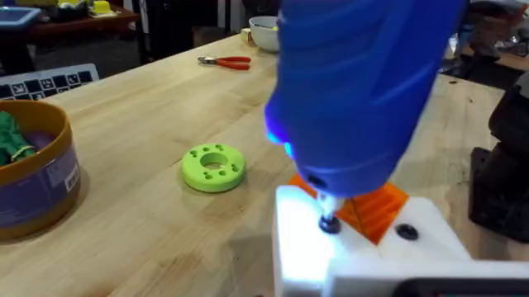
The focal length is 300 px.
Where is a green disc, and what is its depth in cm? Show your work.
Pixel: (213, 163)
Opposite edges: (181, 167), (245, 167)
Apparent span = 245 - 181 = 64 px
True span ≈ 8.5 cm
Depth = focal length · true span / apparent span = 300 · 8.5 / 64 = 39.8 cm
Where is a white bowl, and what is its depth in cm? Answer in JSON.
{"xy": [263, 34], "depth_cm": 83.0}
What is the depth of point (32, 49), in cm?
321.9
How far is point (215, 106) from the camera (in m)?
0.59
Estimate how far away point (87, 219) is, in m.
0.35
